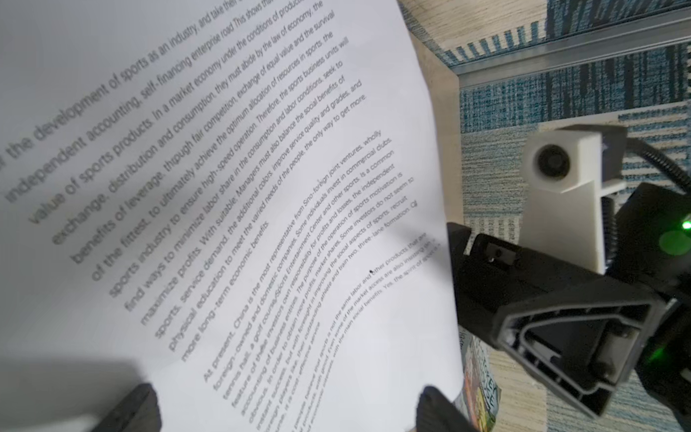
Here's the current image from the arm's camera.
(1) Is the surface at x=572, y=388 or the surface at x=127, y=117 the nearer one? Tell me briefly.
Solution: The surface at x=127, y=117, it seems.
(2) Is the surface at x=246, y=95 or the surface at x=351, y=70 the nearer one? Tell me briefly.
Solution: The surface at x=246, y=95, it seems.
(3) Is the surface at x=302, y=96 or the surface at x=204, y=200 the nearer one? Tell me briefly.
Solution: The surface at x=204, y=200, it seems.
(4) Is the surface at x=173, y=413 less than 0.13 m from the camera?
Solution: Yep.
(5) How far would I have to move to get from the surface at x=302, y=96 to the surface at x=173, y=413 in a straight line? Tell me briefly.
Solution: About 0.123 m apart.
